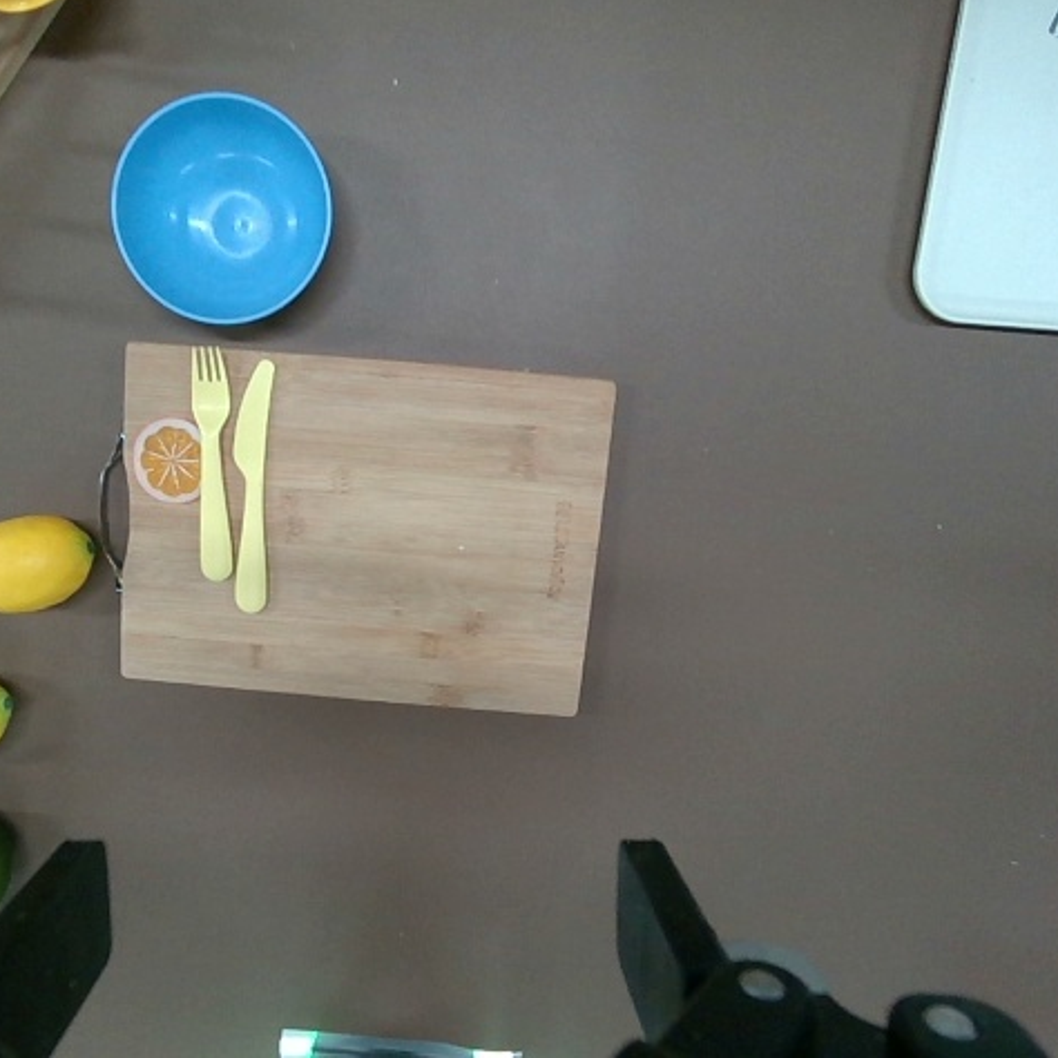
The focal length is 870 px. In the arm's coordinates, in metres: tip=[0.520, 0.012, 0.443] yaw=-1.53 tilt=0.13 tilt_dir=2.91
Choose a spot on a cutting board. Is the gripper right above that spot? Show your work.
Cutting board: pixel (436, 494)
Where the gripper would land: (427, 485)
Error right in the image ≈ 0.006 m
Error up in the image ≈ -0.006 m
Image right, in the arm's axes = (cos(yaw), sin(yaw)) = (cos(-1.53), sin(-1.53)) = (0.041, -0.999)
Image up, in the arm's axes = (-sin(yaw), cos(yaw)) = (0.999, 0.041)
Move = error right × image right + error up × image up = 0.006 × (0.041, -0.999) + (-0.006) × (0.999, 0.041) = (-0.006, -0.006) m
Goal = tip + move = (0.520, 0.012) + (-0.006, -0.006) = (0.514, 0.006) m
Distance to move = √((-0.006)² + (-0.006)²) = 0.008 m
Lined up (within 0.02 m)? 0.008 < 0.02, so yes
